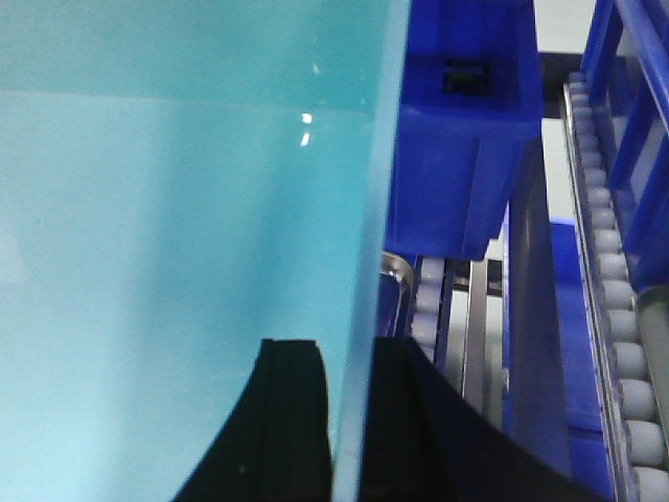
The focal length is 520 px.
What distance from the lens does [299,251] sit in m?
0.214

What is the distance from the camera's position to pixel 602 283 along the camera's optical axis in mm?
509

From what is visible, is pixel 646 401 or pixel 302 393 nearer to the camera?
pixel 302 393

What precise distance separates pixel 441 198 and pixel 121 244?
30.9 cm

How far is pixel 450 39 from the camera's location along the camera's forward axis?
0.738m

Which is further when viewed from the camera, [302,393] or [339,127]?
[339,127]

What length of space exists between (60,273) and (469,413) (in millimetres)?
181

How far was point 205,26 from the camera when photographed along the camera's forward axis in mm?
224

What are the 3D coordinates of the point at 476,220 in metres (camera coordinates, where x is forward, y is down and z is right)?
(0.487, -0.013, 0.134)

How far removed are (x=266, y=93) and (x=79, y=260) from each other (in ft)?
0.348

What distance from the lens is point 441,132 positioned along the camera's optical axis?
387 mm

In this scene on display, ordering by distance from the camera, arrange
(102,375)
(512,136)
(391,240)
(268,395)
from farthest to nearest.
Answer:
1. (391,240)
2. (512,136)
3. (102,375)
4. (268,395)

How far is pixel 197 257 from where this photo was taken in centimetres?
21.4

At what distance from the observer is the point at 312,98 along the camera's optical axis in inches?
9.26

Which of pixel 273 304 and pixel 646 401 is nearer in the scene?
pixel 273 304

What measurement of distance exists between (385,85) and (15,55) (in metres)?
0.188

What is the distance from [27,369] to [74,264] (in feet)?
0.143

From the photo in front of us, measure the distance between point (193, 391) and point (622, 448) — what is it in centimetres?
34.4

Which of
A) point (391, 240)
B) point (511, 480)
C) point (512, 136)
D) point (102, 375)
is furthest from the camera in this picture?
point (391, 240)

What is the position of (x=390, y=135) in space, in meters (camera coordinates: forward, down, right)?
(0.122, -0.023, 0.013)

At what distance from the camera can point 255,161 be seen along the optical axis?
223 millimetres

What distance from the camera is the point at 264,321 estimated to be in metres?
0.212

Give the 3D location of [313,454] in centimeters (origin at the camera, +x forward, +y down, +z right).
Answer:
(7.9, 3.4, -0.3)
